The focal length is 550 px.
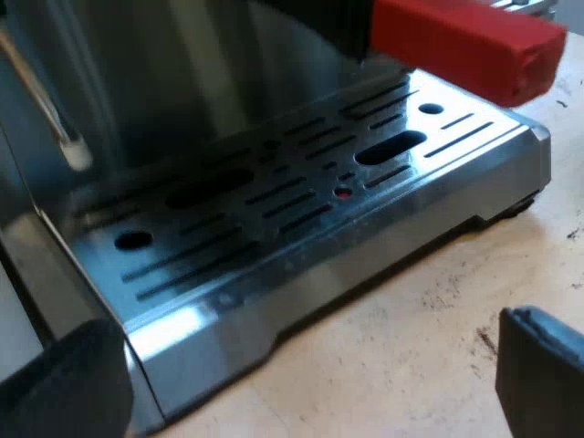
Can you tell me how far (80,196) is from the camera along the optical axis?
30.6 cm

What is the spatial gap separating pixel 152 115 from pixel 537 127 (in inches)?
9.54

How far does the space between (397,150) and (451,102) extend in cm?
6.3

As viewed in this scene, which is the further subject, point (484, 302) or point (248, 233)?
point (484, 302)

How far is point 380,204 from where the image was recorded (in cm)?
29.9

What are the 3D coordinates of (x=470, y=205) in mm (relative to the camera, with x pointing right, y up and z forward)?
(104, 16, 337)

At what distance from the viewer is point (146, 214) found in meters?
0.293

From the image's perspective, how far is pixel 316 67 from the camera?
0.373 meters

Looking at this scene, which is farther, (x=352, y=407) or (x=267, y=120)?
(x=267, y=120)

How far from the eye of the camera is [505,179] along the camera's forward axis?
348mm

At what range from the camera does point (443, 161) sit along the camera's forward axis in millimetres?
329

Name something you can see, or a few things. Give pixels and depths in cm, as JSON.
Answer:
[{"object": "espresso machine", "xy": [182, 82], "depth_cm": 31.5}]

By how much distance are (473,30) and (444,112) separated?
0.259 m

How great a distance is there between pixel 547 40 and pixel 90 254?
0.723ft

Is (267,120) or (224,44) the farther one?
(267,120)

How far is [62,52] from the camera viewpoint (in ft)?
0.871

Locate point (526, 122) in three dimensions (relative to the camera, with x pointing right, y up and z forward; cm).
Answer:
(14.8, 7.2, 36.4)

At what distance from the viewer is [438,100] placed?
1.276 ft
